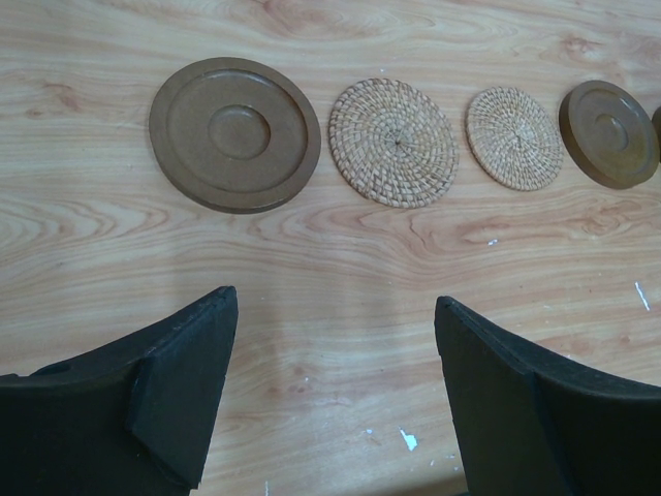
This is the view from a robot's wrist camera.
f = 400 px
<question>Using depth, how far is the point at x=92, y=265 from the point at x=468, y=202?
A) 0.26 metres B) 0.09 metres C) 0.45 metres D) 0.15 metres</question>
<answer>A)</answer>
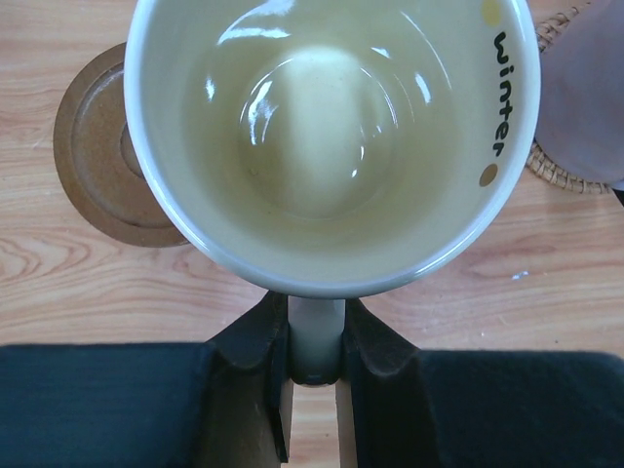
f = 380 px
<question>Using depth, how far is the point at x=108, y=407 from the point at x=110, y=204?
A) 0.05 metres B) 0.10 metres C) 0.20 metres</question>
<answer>C)</answer>
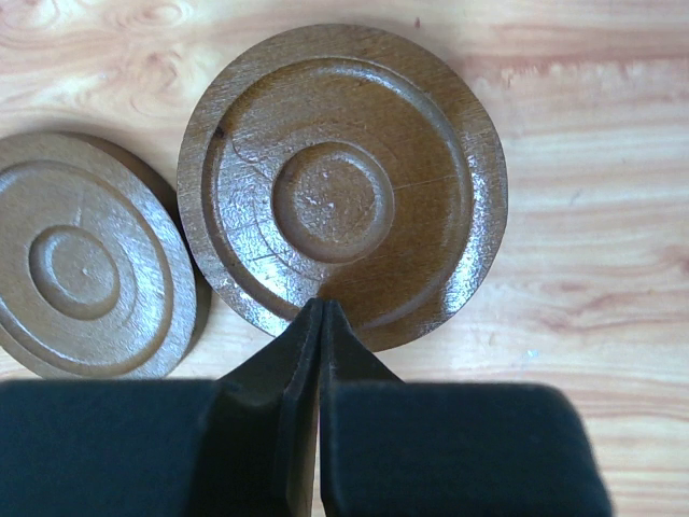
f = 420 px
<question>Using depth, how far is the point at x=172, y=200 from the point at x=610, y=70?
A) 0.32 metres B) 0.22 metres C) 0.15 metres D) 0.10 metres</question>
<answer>C)</answer>
